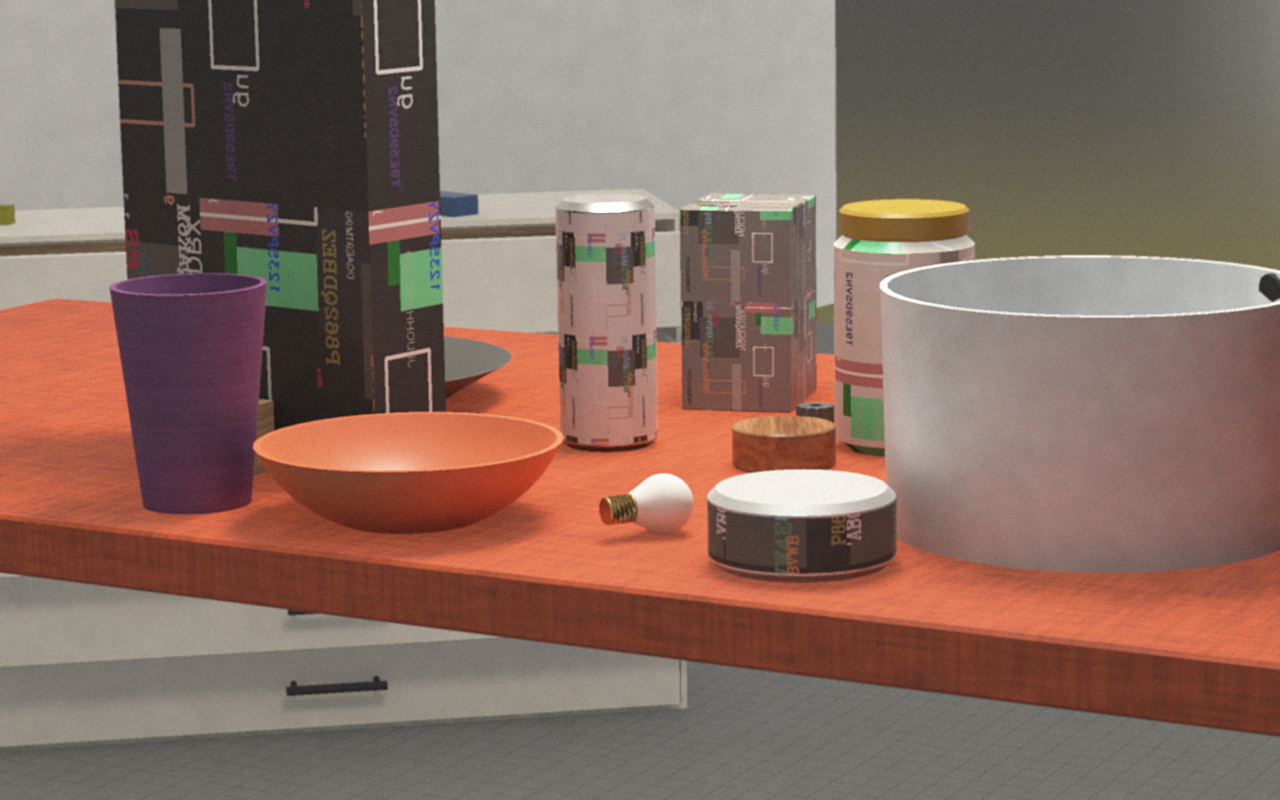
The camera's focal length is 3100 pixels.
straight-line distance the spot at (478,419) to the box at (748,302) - 0.25m
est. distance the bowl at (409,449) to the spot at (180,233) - 0.19m
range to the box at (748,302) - 1.76m
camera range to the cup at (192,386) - 1.51m
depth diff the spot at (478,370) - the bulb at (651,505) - 0.38m
